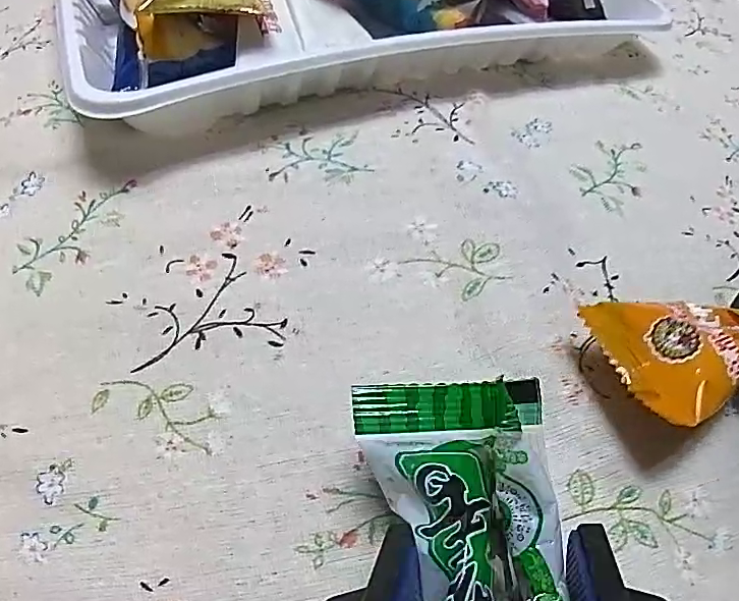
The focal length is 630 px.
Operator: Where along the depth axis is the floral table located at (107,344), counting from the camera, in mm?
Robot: 184 mm or so.
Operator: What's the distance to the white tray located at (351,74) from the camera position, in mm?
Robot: Estimated at 258 mm.
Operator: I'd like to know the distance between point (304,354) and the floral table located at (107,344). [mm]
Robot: Around 63 mm.
